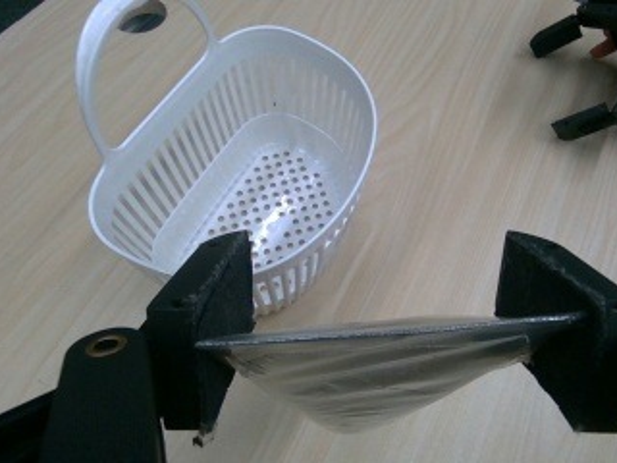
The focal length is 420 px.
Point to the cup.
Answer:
(365,371)

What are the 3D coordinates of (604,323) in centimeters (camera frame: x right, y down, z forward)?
(4.7, 1.5, 6.3)

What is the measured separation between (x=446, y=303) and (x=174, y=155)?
200 mm

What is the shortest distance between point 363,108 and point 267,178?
0.349 ft

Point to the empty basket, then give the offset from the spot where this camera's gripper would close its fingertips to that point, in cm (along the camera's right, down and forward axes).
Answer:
(355,107), offset (1.0, -8.1, 13.8)

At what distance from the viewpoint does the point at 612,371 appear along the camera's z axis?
6.5 cm

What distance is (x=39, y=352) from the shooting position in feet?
0.89

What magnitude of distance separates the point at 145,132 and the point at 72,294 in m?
0.13

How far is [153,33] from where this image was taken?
389 millimetres

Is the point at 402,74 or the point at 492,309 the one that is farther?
the point at 402,74

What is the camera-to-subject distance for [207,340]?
0.238 ft

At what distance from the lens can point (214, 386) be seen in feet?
0.26

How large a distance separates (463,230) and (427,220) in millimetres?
28

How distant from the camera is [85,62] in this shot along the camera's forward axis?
0.570ft

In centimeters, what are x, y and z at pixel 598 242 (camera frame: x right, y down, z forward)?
(22.1, 0.8, 30.1)

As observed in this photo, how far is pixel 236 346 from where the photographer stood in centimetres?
7.0

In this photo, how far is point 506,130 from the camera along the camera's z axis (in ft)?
1.13

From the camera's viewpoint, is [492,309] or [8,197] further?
[8,197]

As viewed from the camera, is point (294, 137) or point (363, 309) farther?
point (294, 137)
